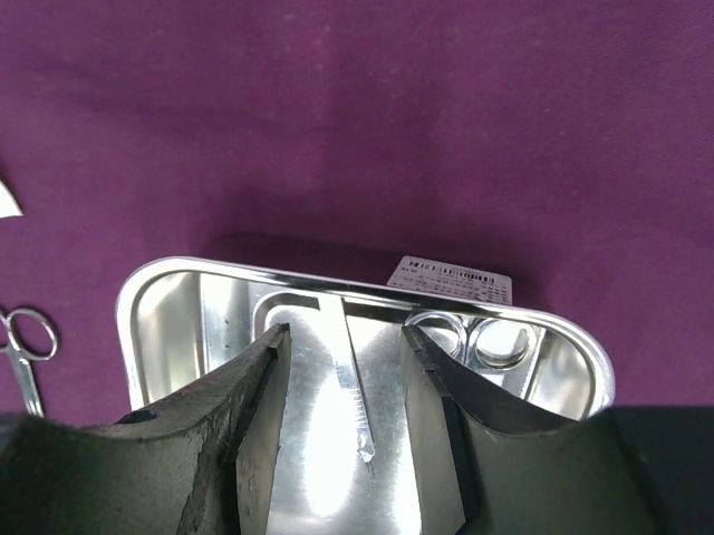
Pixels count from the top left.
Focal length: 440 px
With 1 centimeter more along my pointing direction, would I still be short of the small shiny rectangular steel tray at (190, 312)?
Yes
What lateral offset separates the small shiny rectangular steel tray at (190, 312) from the gripper's fingertips, in cm? Round it. Digits only. Count left as positive.
+7
Please say if the purple cloth at (524, 139) is on the left or right of the tool.
right
How far would the fingers have to move in a straight line to touch the scissors at (20, 356), in cm? Round it. Digits only.
18
